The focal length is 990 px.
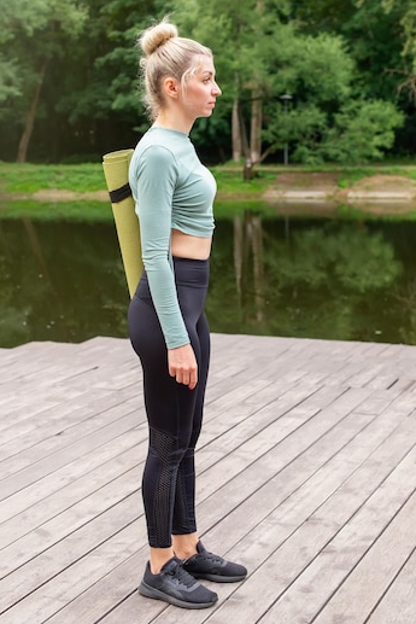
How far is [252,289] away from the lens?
1283 cm

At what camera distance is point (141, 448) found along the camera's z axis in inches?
169

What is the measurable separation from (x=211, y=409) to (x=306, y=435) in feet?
2.11

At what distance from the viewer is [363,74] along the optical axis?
3303cm

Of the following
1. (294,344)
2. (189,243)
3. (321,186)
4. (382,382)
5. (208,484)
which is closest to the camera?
(189,243)

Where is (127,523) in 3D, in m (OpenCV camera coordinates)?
(-0.28, 0.74, 3.48)

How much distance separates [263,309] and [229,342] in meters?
4.44

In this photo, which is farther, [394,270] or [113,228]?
[113,228]

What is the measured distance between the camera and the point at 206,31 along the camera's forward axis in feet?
92.5

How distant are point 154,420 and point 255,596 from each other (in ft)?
1.97

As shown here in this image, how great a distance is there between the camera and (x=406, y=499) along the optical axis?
3.65 metres

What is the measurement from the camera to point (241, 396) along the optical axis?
5.20 m

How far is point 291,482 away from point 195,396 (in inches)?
43.8

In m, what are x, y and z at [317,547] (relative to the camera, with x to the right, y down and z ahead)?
(0.36, 0.77, 3.25)

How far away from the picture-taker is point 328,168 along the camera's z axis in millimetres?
29345

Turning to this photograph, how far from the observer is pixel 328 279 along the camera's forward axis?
13561 mm

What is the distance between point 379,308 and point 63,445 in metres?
7.37

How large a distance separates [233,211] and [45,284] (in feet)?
39.9

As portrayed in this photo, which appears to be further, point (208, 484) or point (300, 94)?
point (300, 94)

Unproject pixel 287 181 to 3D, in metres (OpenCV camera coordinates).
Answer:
(2.37, -3.88, 29.32)

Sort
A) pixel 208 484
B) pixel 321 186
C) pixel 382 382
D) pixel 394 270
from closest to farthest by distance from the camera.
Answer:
pixel 208 484, pixel 382 382, pixel 394 270, pixel 321 186

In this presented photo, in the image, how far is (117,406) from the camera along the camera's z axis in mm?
5004
